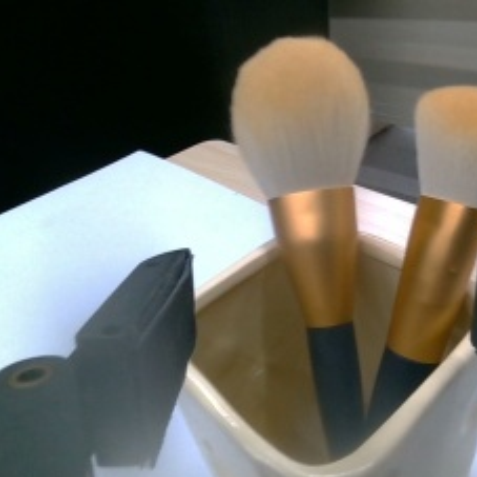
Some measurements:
Which is farther out, the gold ferrule at 314,215 or the makeup brush at 475,129? Answer: It would be the gold ferrule.
What is the true length of the gold ferrule at 314,215, not its size in pixels? Answer in inches. Answer: I'd guess 1.7 in.
Looking at the gold ferrule at 314,215, how wide is it? Answer in inches. Answer: Probably around 0.9 in.
how far away is the cream square cup at 246,396 from the camera in this shot
Answer in inches. Answer: It's roughly 7.2 in from the lens.
Checking: how far is the makeup brush at 475,129 from the gold ferrule at 314,215? Answer in inches. Answer: Roughly 2.1 in in a straight line.
